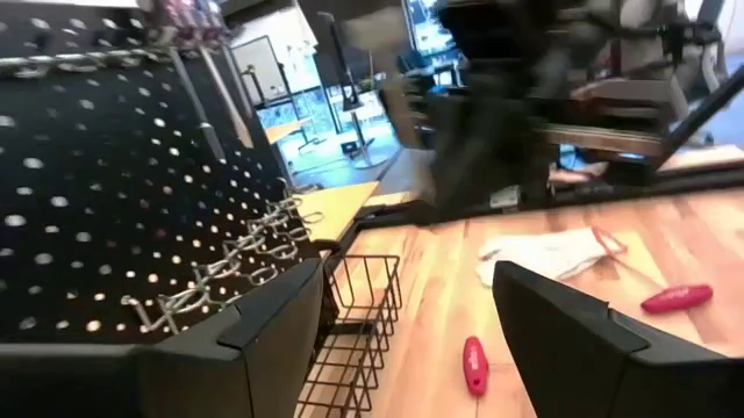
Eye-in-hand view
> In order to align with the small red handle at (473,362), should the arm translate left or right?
Right, I think.
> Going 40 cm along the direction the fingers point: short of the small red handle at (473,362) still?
no
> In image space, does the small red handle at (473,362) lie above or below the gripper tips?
The small red handle at (473,362) appears below the gripper tips in the frame.
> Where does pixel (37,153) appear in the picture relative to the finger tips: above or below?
In the picture, pixel (37,153) is above the finger tips.
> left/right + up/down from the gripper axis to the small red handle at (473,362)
It's 9.6 cm to the right and 24.0 cm down.
